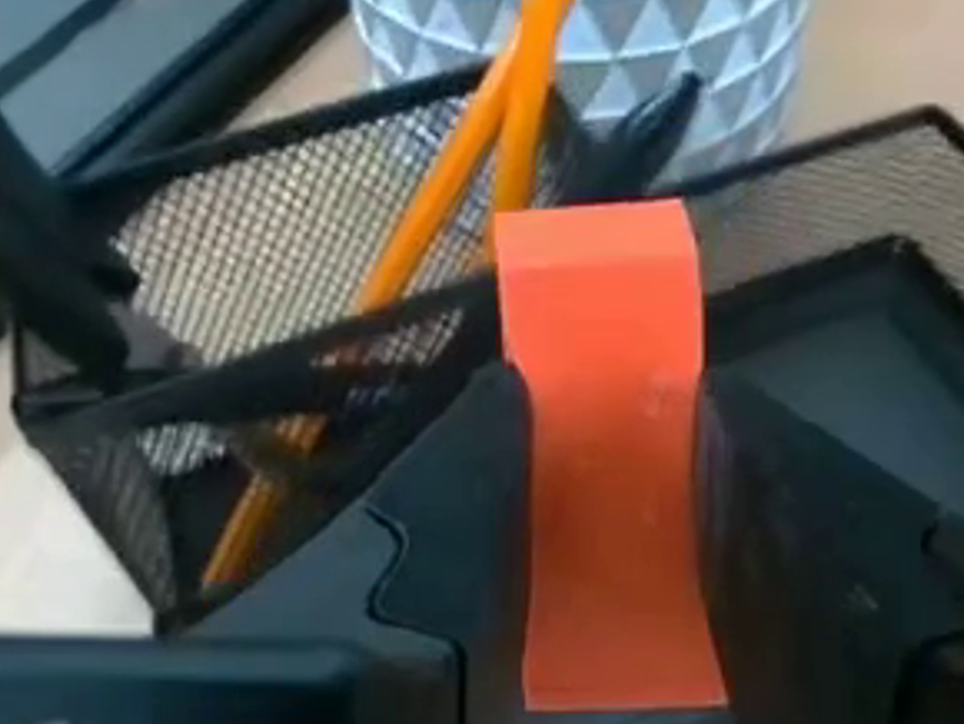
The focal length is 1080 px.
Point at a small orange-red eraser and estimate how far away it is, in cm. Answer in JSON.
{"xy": [596, 260], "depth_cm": 10.5}
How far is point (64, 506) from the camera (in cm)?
26.4
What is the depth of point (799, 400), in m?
0.27
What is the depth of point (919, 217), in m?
0.28
